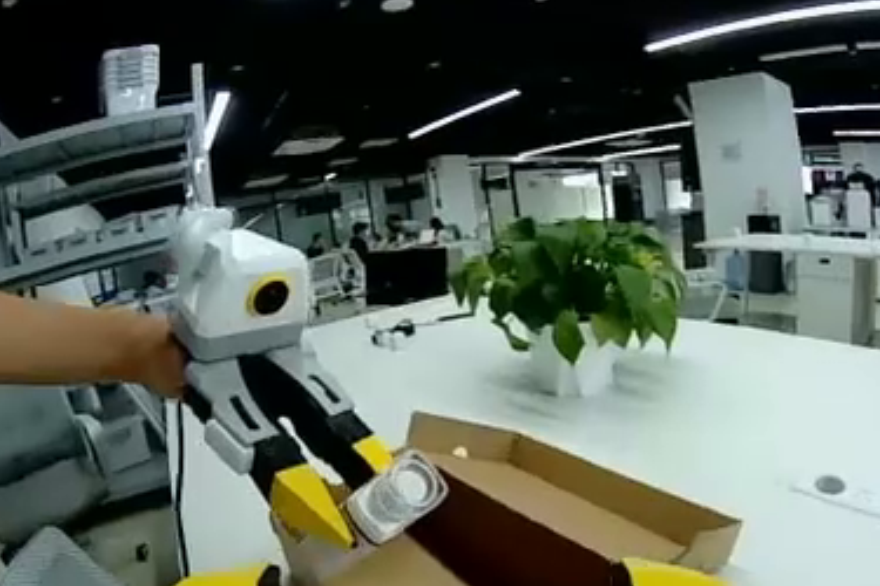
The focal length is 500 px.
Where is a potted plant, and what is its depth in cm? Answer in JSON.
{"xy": [590, 284], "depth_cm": 69.5}
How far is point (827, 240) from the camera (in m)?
2.590
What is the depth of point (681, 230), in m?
5.122
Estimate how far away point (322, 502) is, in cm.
22.4
